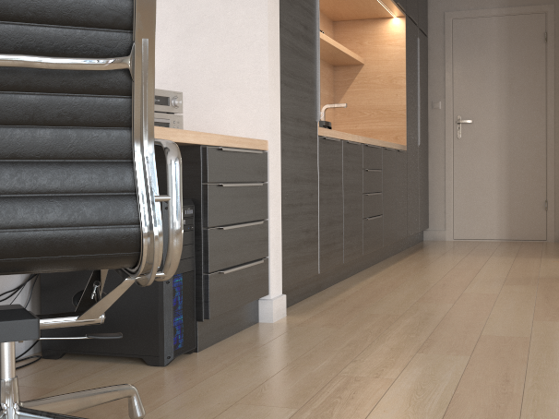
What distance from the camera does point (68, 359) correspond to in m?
2.72

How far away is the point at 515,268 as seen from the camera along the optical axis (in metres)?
5.29

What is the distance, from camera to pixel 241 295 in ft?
10.1

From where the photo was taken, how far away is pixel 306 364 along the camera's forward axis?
2611mm

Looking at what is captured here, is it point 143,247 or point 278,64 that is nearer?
point 143,247

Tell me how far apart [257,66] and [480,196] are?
4653 millimetres

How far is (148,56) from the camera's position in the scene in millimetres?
1439

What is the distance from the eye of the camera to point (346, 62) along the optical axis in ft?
21.3

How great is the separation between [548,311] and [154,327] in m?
1.85

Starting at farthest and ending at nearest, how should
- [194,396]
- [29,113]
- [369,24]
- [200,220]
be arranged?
[369,24]
[200,220]
[194,396]
[29,113]

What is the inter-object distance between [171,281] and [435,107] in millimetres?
5496

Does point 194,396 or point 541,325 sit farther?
point 541,325

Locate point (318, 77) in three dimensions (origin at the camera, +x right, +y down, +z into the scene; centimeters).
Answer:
(19, -65, 405)

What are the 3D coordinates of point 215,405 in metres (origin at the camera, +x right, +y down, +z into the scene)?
(-0.17, 0.51, 2.14)

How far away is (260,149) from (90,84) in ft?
6.10

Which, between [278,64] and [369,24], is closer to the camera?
[278,64]

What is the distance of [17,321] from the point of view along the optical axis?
1.49m

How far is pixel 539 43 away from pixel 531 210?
1507 mm

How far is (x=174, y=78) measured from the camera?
11.4 feet

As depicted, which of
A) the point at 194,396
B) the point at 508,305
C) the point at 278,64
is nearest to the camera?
the point at 194,396

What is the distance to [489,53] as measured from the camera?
7.48 meters

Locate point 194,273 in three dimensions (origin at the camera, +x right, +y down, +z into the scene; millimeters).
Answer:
(-286, 215, 2747)

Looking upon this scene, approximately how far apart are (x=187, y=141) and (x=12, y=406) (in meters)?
1.25
